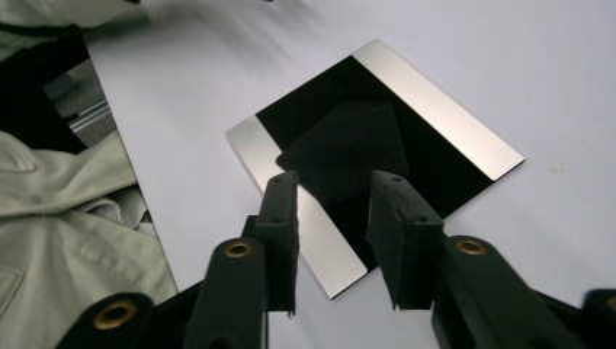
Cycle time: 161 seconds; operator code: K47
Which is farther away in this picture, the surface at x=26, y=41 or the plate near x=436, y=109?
The surface at x=26, y=41.
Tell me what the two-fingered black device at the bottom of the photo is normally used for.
Gripping and holding objects
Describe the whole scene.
A flat black square with a silver band along two opposite sides lies on a white surface, with a smaller flat black piece on top of it. Two black gripper fingers reach in from the bottom of the view. Pale beige clothing is visible along the left side.
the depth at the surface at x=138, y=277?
~259mm.
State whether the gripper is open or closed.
The gripper is open, with a gap between its fingers.
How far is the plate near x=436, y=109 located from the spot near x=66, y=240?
~306mm.
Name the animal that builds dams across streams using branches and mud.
The beaver
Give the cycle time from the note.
161 seconds
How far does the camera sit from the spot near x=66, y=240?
~244mm.
